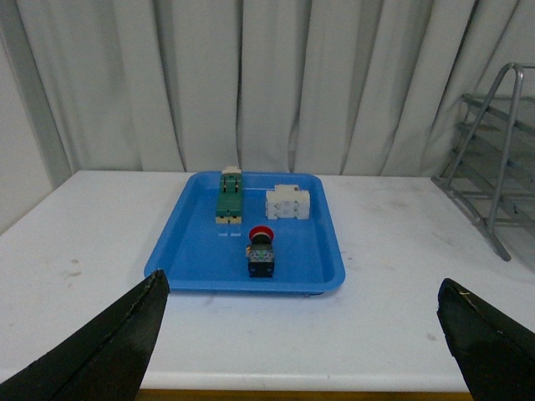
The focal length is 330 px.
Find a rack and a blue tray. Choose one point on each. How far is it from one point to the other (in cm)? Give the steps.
Rack: at (504, 150), depth ≈ 50.1 cm
Blue tray: at (199, 252), depth ≈ 51.5 cm
Offset in the image plane ≈ 49.0 cm
Depth offset = 51.5 − 50.1 = 1.4 cm
Straight-line distance = √(offset in the image plane² + depth offset²) = √(49.0² + 1.4²) = 49.0 cm
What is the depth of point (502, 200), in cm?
53.0
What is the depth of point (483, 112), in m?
0.56
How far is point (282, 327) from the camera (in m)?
0.40
